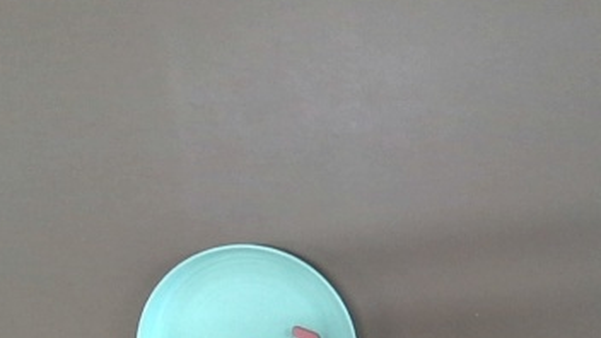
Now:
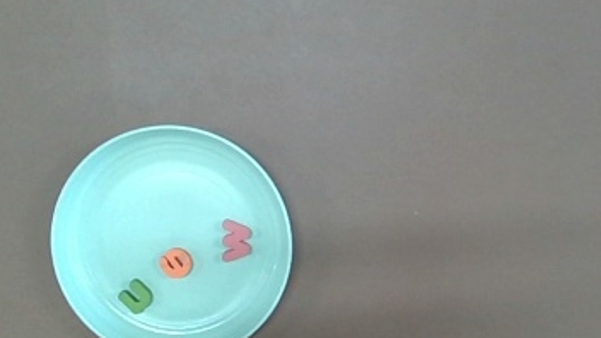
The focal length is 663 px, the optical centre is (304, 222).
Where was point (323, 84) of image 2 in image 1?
[381, 195]
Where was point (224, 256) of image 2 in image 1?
out of view
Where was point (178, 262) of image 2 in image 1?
out of view
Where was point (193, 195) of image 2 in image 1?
[264, 304]
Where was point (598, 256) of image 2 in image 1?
out of view
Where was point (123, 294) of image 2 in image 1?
out of view
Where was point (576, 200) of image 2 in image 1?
out of view
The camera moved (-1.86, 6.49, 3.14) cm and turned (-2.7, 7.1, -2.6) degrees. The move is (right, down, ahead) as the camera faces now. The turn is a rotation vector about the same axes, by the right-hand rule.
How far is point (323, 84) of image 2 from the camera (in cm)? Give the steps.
Same point in image 1: (381, 195)
Lens distortion: small
Corrected for the turn = (381, 195) rotated by (2.7, -7.1, 2.6) degrees = (300, 166)
Parallax in y = 166 - 84 = 82 px
Pixels from centre = 166 - 222 = -56 px
Depth = (focal length · move down - pixels from centre · move ahead) / parallax = (663 · 6.49 - (-56) · 3.14) / 82 = (4302.87 - (-175.84)) / 82 = 4478.71 / 82 = 54.6 cm
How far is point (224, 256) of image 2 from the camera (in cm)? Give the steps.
Same point in image 1: out of view, so can't triangulate
Estimated depth ≈ 56.3 cm
